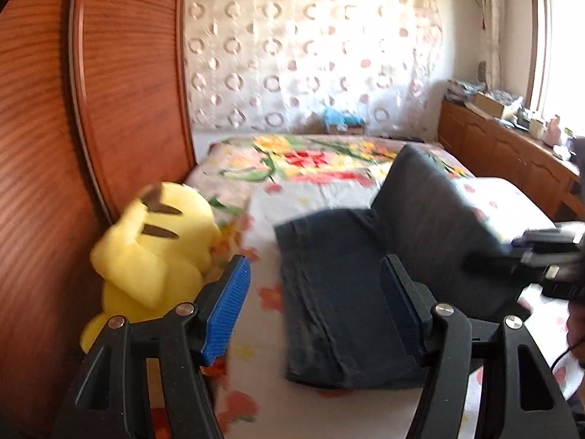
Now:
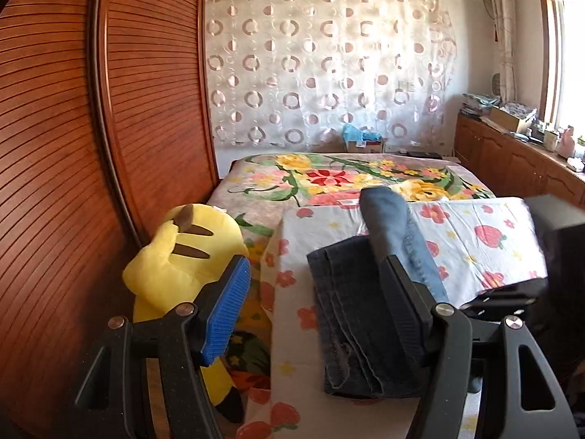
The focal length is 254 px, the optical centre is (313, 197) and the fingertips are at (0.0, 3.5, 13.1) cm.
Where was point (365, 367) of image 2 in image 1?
[331, 351]
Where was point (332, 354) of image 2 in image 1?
[295, 337]
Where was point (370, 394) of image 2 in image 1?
[336, 383]
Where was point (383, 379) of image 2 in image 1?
[350, 366]
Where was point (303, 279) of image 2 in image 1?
[268, 257]
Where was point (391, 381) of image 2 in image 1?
[360, 369]
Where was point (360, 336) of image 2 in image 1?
[329, 316]
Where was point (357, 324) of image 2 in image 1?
[326, 303]
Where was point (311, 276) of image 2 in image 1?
[278, 254]
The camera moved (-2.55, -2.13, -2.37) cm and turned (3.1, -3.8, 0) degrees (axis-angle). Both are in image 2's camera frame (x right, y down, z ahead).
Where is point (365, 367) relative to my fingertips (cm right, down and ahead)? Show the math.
In image 1: (331, 351)
Lens distortion: too large to triangulate
Depth ≈ 20.8 cm
Right of the camera ≈ 5.1 cm
Down from the camera ≈ 16.9 cm
From the fingertips = (right, down, depth) − fingertips = (5.1, 16.9, 20.8) − (0.0, 3.5, 13.1) = (5.1, 13.4, 7.7) cm
If I closed now, would that point be between the fingertips? no
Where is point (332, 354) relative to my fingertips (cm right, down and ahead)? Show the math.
In image 1: (295, 337)
Lens distortion: too large to triangulate
Depth ≈ 23.9 cm
Right of the camera ≈ 2.0 cm
Down from the camera ≈ 17.2 cm
From the fingertips = (right, down, depth) − fingertips = (2.0, 17.2, 23.9) − (0.0, 3.5, 13.1) = (2.0, 13.7, 10.8) cm
If I closed now, would that point be between the fingertips? no
